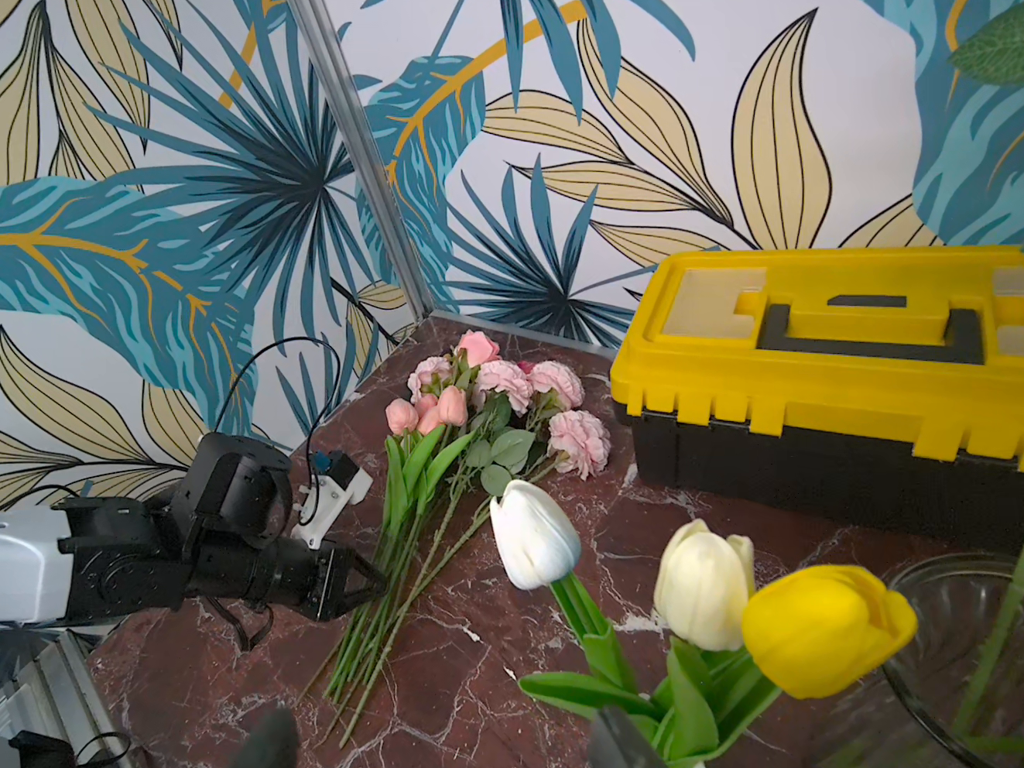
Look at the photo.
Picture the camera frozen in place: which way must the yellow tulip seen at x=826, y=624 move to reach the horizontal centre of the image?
left
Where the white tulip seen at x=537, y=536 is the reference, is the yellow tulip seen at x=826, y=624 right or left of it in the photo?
right
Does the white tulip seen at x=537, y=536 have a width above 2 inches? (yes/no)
no
